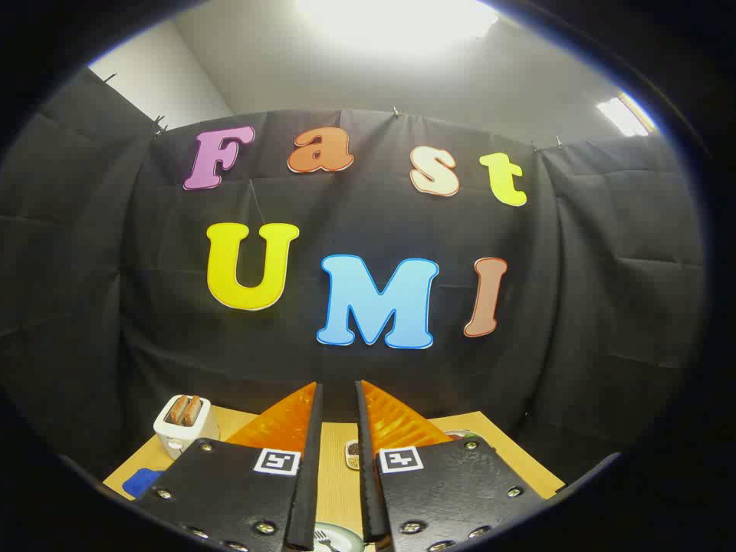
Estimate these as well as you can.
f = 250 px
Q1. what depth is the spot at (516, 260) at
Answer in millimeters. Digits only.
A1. 746

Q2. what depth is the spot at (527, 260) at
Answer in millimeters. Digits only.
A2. 753

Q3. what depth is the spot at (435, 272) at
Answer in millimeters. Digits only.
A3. 694

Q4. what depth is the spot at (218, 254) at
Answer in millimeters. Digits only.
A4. 606

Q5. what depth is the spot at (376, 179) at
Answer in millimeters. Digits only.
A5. 673

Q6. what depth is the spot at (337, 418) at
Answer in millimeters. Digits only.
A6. 698

